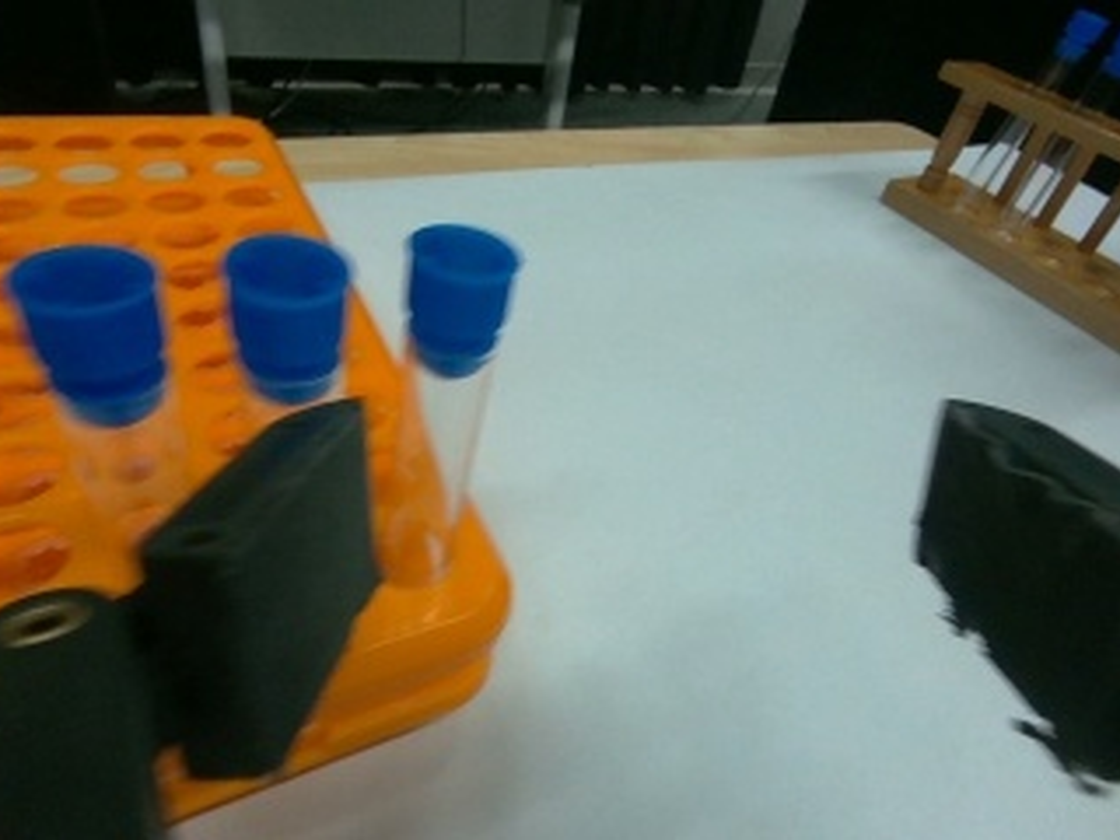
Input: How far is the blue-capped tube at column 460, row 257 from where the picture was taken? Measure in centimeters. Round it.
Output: 11 cm.
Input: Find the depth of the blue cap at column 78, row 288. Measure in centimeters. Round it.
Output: Around 9 cm.
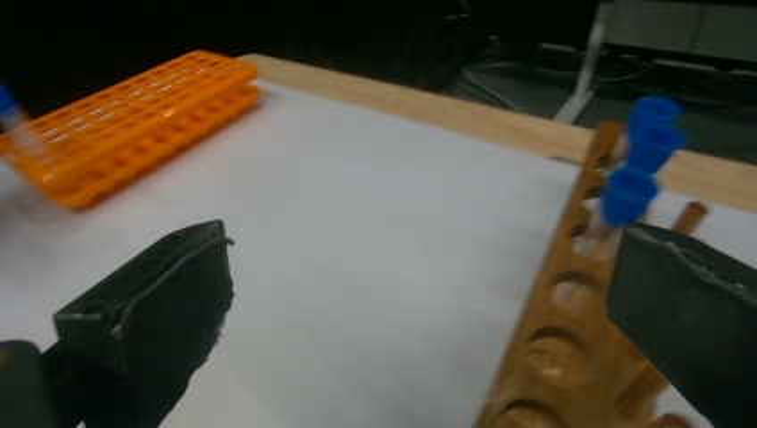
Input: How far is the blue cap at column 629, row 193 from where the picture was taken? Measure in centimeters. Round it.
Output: 14 cm.
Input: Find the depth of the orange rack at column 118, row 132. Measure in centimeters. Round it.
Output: Around 36 cm.
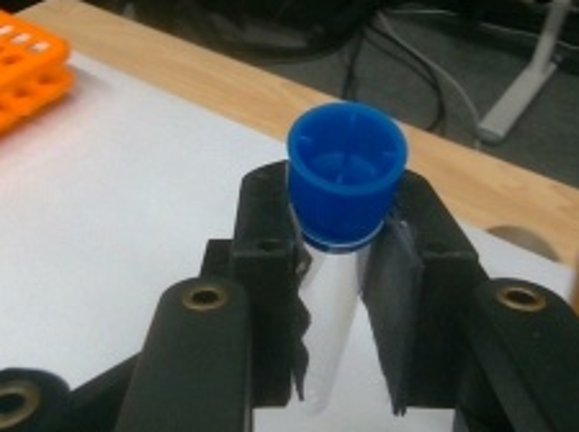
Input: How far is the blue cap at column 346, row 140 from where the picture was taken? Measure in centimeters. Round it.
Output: 9 cm.
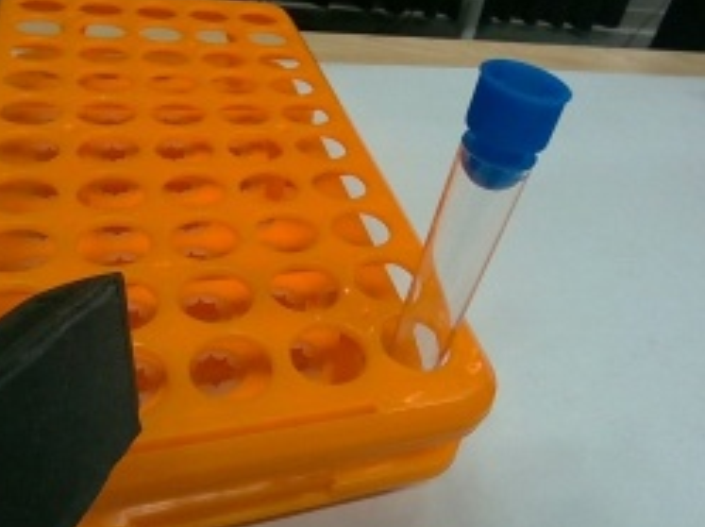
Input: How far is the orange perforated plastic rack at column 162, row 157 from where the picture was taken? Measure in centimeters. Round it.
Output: 20 cm.
